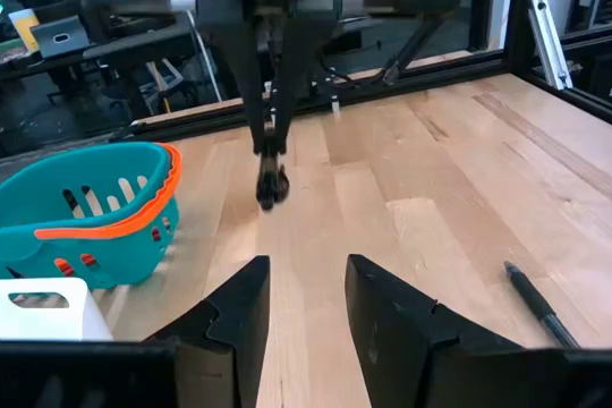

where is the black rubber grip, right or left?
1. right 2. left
1. right
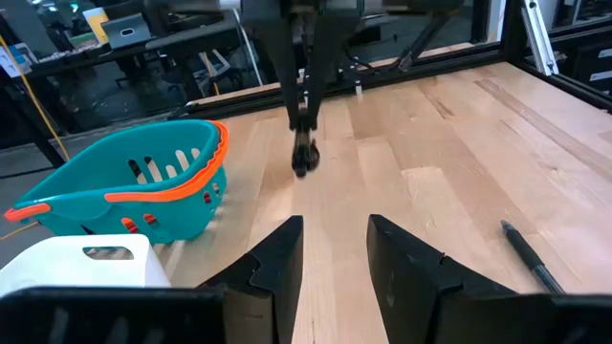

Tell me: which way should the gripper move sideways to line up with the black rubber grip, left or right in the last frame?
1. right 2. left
1. right
